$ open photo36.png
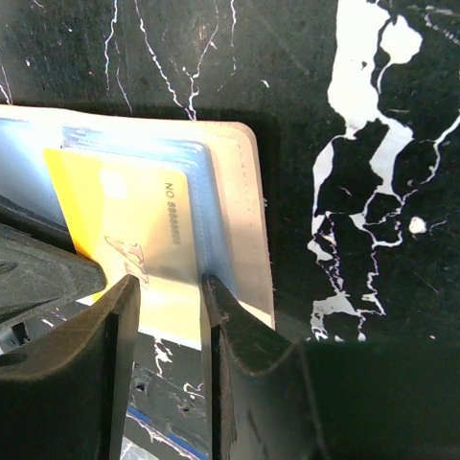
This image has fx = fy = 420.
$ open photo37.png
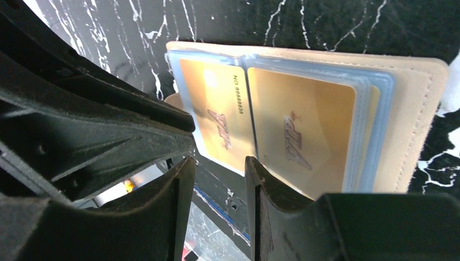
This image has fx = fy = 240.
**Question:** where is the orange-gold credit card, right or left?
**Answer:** right

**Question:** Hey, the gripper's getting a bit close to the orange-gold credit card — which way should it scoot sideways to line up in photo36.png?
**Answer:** left

